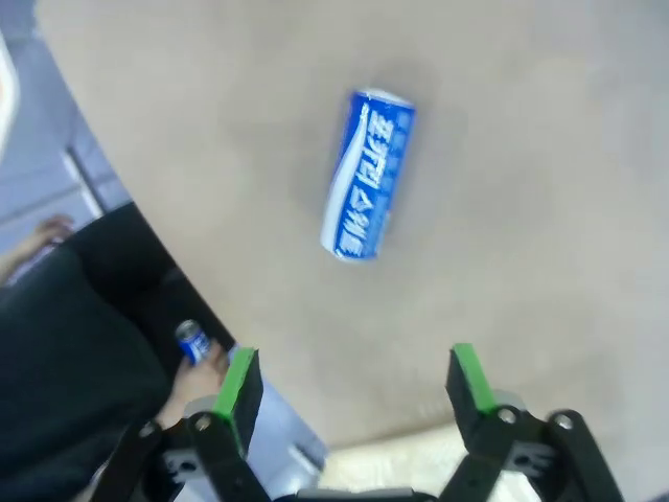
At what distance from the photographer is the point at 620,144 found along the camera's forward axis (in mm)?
243

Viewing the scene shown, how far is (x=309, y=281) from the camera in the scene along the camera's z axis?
0.39m

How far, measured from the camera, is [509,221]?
30.3cm

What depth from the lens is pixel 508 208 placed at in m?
0.30

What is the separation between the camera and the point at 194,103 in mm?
346

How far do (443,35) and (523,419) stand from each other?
0.924 ft

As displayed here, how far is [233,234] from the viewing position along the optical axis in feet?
1.29

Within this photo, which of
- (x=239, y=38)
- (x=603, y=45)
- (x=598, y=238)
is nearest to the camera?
(x=603, y=45)

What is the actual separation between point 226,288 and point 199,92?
0.22 meters

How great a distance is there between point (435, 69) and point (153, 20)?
0.30 meters

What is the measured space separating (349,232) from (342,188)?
1.37 inches

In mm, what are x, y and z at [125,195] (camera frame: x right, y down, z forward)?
(-951, -292, 1552)

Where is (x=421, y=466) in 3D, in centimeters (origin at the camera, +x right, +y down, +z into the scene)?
(10.2, 23.9, 38.3)

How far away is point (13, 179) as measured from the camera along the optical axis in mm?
1429

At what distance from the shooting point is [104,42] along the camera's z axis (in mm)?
345

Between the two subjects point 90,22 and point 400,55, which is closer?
point 400,55

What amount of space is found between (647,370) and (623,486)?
10.09 inches

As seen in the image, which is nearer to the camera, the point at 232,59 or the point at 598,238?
the point at 598,238

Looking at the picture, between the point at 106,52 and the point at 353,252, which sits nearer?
the point at 353,252

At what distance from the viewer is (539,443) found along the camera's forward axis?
0.08 m

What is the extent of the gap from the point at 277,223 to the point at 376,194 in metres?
0.13

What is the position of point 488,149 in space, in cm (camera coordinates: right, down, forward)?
(12.8, -9.0, 28.5)

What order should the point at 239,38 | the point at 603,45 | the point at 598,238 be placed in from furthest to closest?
the point at 239,38 → the point at 598,238 → the point at 603,45
